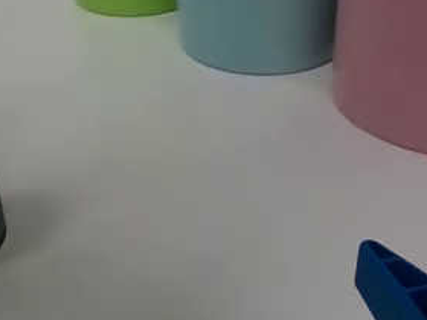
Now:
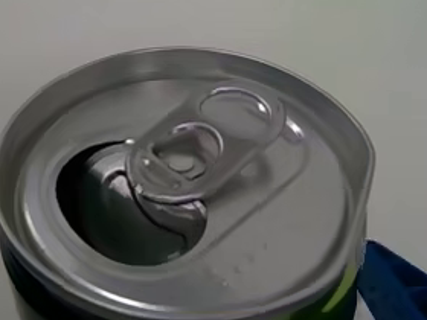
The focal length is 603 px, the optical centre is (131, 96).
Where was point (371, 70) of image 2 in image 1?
[98, 87]
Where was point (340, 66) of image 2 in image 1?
[83, 87]
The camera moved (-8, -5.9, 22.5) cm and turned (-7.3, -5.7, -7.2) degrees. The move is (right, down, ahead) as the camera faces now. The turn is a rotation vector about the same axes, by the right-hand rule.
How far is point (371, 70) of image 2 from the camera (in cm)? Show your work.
Same point in image 1: (98, 87)
Lens distortion: small
Without the rotation = (98, 87) rotated by (7.3, 5.7, 7.2) degrees = (164, 9)
Disparity in x = 164 - 371 = -207 px
Pixels from centre = 164 - 131 = 33 px
Depth = (focal length * move right - pixels from centre * move ahead) / disparity = (603 * (-8) - 33 * 22.5) / (-207) = (-4824 - 742.5) / (-207) = -5566.5 / (-207) = 26.9 cm
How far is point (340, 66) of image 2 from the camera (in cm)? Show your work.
Same point in image 1: (83, 87)
Lens distortion: small
Without the rotation = (83, 87) rotated by (7.3, 5.7, 7.2) degrees = (149, 8)
Disparity in x = 149 - 340 = -191 px
Pixels from centre = 149 - 131 = 18 px
Depth = (focal length * move right - pixels from centre * move ahead) / disparity = (603 * (-8) - 18 * 22.5) / (-191) = (-4824 - 405) / (-191) = -5229 / (-191) = 27.4 cm
